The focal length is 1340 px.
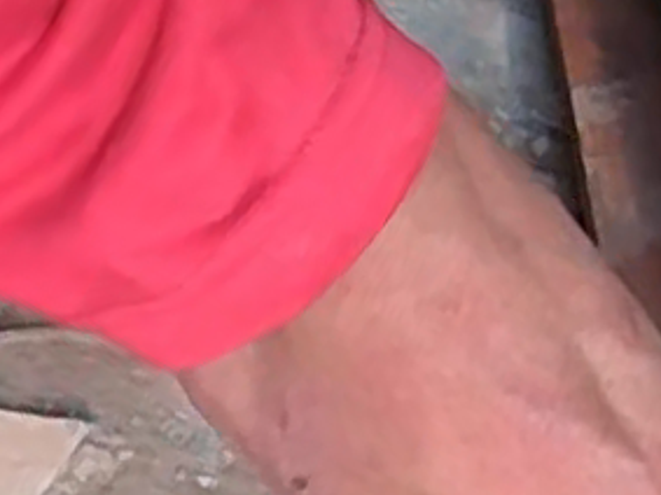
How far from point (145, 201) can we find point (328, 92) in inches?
1.46

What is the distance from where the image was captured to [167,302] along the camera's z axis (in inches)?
9.58

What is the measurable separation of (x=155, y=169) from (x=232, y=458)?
347 mm

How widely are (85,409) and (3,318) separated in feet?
0.22

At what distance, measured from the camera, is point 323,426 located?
0.25m

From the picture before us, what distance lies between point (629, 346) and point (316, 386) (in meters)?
0.06

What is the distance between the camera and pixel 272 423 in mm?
259

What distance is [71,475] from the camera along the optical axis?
0.56 meters

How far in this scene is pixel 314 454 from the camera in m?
0.26

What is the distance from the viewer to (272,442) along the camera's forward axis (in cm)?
26.1

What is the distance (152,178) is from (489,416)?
0.238 feet

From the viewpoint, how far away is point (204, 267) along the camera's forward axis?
23.5cm

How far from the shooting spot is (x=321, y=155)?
23.1cm

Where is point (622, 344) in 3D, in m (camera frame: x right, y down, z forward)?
(0.054, 0.018, 0.247)

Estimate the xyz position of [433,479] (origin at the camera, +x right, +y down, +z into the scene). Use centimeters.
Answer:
(1.9, 4.3, 24.3)

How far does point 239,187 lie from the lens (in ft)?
0.76

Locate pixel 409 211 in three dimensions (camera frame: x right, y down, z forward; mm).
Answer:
(14, -6, 236)
